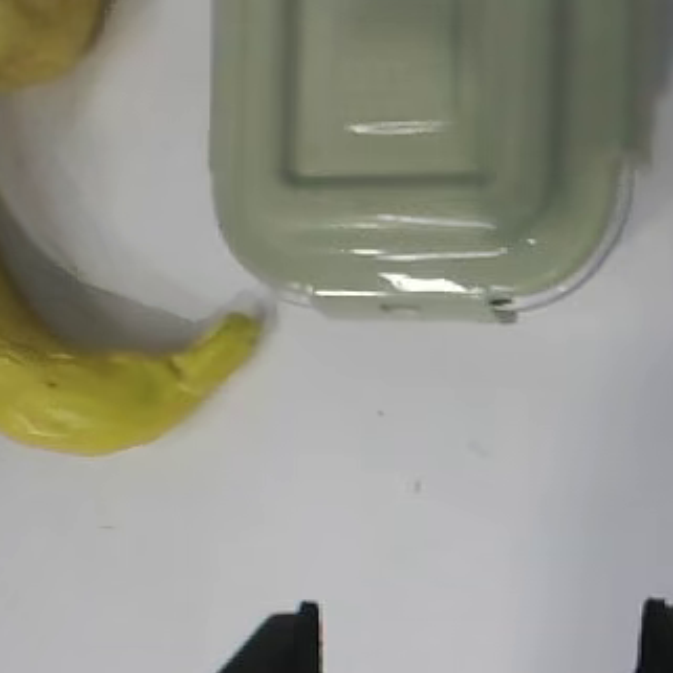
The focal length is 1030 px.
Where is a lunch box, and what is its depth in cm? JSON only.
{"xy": [420, 143], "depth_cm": 22.6}
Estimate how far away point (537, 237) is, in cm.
21.9
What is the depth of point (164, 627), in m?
0.330
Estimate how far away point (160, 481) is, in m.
0.327
